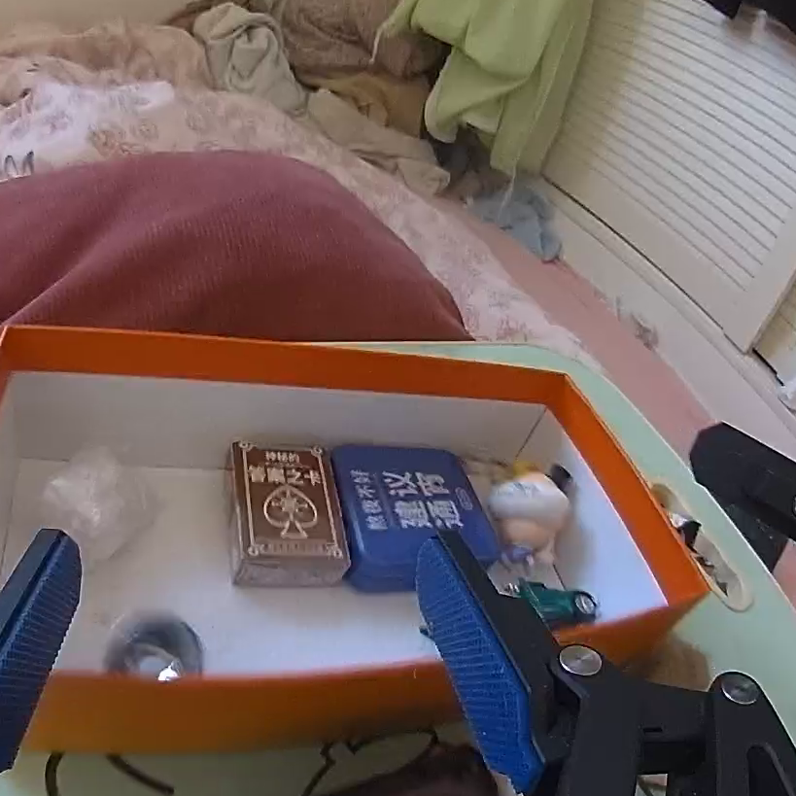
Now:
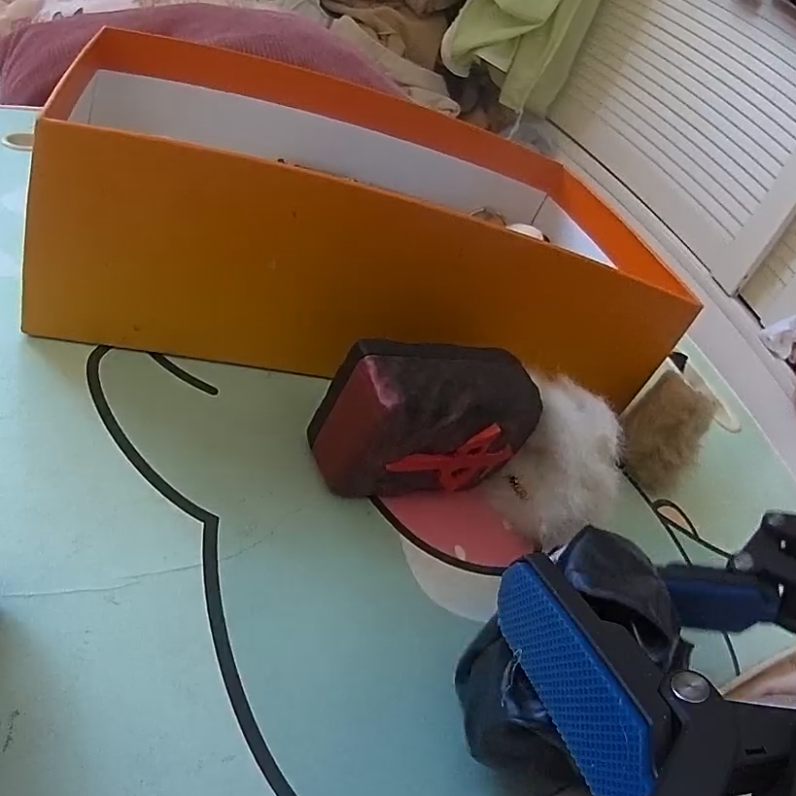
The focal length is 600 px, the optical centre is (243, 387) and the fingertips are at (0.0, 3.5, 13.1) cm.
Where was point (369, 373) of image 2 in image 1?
out of view
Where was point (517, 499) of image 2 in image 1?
out of view
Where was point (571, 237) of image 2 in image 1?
[569, 464]
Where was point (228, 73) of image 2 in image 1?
[159, 353]
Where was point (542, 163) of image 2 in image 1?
[538, 375]
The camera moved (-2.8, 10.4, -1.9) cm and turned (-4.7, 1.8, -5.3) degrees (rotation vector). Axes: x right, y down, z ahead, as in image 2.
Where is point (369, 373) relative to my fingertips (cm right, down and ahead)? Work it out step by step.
In image 1: out of view, so can't triangulate
Estimated depth ≈ 14.0 cm
Right of the camera = (x − centre x) × depth / focal length = (369 − 243) × 14.0 / 600 = 2.9 cm
Down from the camera = (y − centre y) × depth / focal length = (373 − 387) × 14.0 / 600 = -0.3 cm
Offset = (right, down, depth) − fingertips = (2.9, -0.3, 14.0) − (0.0, 3.5, 13.1) = (2.9, -3.8, 0.9) cm
Would closing now pinch that exact spot? no
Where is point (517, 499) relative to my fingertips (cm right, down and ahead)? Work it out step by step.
In image 1: out of view, so can't triangulate
Estimated depth ≈ 16.4 cm
Right of the camera ≈ 8.2 cm
Down from the camera ≈ 3.3 cm
Offset = (right, down, depth) − fingertips = (8.2, 3.3, 16.4) − (0.0, 3.5, 13.1) = (8.2, -0.2, 3.3) cm
Would closing now pinch that exact spot? no
